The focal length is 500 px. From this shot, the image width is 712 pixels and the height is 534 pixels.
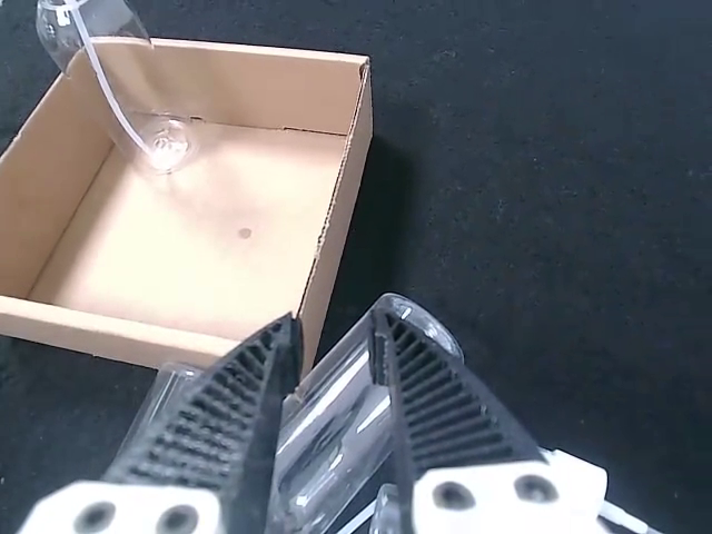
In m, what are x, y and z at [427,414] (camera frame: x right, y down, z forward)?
(0.015, 0.029, 0.096)

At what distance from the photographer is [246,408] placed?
0.327 ft

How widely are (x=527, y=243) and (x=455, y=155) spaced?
0.200 feet

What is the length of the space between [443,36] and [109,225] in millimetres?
219

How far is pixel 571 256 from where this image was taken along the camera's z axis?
0.226m

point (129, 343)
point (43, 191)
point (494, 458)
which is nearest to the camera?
point (494, 458)

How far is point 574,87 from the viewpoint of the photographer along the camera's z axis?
0.892ft

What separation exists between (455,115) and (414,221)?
7.1 cm

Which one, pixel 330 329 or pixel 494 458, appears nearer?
pixel 494 458

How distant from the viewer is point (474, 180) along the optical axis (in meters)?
0.251

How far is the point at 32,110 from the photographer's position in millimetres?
318

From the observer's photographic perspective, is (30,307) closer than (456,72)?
Yes

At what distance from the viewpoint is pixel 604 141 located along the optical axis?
253 mm

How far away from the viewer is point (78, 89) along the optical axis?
25.0cm

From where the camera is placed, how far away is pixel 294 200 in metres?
0.258

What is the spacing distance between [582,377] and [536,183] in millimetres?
96

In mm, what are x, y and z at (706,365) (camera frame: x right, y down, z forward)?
(139, 40, 197)

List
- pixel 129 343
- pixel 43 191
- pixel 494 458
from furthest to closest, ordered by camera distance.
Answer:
1. pixel 43 191
2. pixel 129 343
3. pixel 494 458

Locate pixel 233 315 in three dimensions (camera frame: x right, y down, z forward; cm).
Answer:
(-5.4, 2.4, 23.1)

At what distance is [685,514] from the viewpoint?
0.175 metres

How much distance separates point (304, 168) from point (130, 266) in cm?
10.0

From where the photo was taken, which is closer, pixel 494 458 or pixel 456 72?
pixel 494 458

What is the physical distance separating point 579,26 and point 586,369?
0.205m
